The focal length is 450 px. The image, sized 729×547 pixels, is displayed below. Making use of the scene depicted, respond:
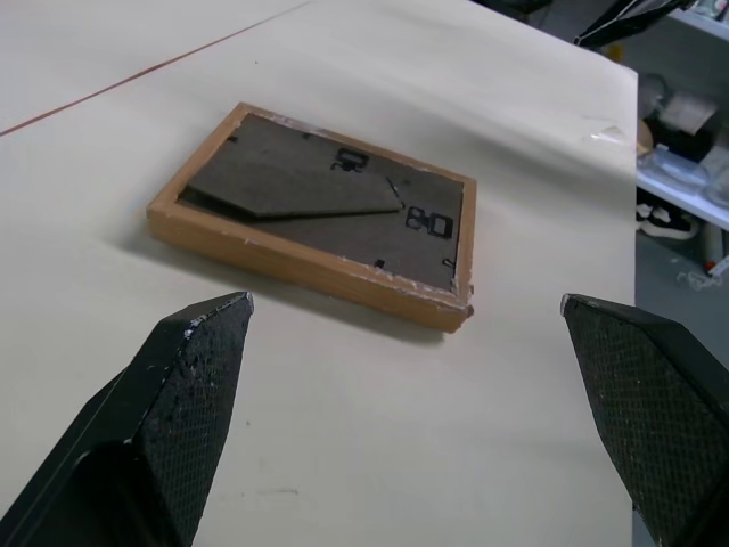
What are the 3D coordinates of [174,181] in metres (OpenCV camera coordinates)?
(-0.093, -0.046, 0.220)

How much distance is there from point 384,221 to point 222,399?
6.89 inches

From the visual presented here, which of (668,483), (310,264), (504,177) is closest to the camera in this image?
(668,483)

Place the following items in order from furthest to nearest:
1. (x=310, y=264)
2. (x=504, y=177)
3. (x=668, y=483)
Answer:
(x=504, y=177)
(x=310, y=264)
(x=668, y=483)

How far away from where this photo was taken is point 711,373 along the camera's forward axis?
6.4 cm

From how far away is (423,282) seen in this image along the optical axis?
22.2 cm

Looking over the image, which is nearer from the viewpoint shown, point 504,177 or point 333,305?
point 333,305

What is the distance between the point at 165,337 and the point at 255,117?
0.240m

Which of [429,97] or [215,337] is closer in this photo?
[215,337]

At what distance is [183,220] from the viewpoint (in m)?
0.206

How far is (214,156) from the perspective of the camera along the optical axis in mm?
242

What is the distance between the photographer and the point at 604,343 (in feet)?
0.279

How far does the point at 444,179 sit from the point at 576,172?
17.4 cm

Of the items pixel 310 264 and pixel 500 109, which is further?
pixel 500 109

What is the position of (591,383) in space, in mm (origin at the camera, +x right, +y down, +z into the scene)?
(46, 22, 90)

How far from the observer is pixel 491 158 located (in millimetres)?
367

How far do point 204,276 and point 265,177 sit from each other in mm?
62

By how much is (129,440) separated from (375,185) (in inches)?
8.83

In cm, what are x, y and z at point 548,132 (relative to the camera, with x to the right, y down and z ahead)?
(17.8, -13.9, 43.3)

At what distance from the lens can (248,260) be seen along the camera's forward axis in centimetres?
21.7

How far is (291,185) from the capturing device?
0.242 m

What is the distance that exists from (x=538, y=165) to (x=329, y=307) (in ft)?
0.824

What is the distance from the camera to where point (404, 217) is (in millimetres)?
254
